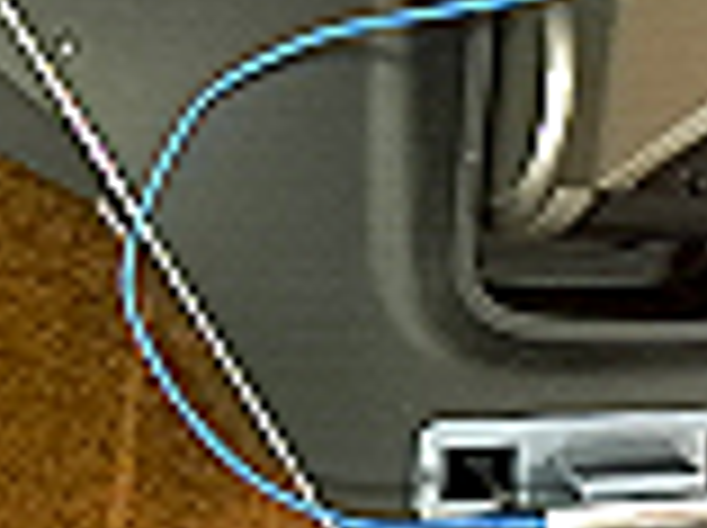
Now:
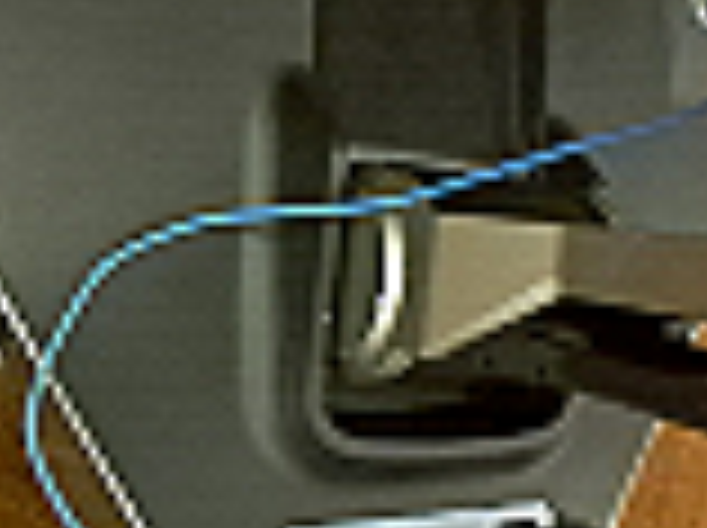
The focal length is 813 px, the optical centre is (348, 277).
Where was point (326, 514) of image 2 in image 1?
[482, 407]
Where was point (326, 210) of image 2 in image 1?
[473, 4]
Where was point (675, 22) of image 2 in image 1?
out of view
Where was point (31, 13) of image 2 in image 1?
out of view
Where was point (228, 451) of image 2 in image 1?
[359, 325]
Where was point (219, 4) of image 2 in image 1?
out of view
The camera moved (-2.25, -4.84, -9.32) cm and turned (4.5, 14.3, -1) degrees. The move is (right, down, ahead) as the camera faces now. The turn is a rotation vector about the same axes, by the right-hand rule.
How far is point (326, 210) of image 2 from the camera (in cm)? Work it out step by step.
In image 1: (473, 4)
Lens distortion: small
With the camera's turn undone = (473, 4) rotated by (-4.5, -14.3, 1) degrees = (272, 76)
Parallax in y = 76 - 210 = -134 px
Pixels from centre = 76 - 277 = -201 px
Depth = (focal length × move down - pixels from centre × move ahead) / parallax = (813 × (-4.84) - (-201) × (-9.32)) / (-134) = (-3934.92 - 1873.32) / (-134) = -5808.24 / (-134) = 43.3 cm
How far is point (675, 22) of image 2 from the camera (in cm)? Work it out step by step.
In image 1: out of view, so can't triangulate
Depth by eye ≈ 66.1 cm
